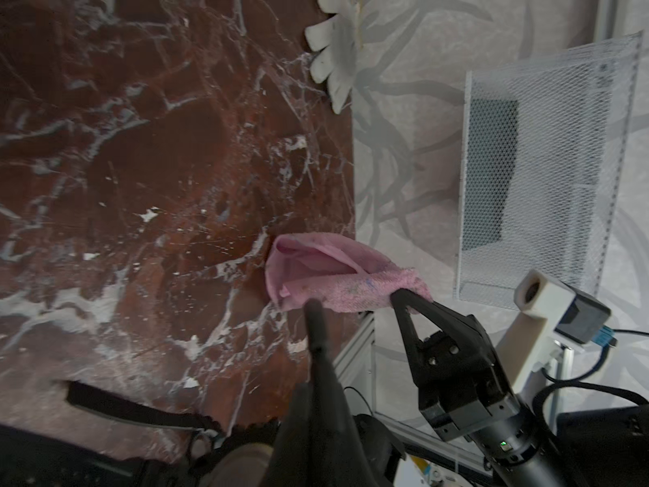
**Question:** I'm curious how wide the pink cloth is. A rough figure will do.
**Answer:** 7 cm

**Question:** Please report the distance between the lens and the pink cloth. A rough figure will do.
**Answer:** 29 cm

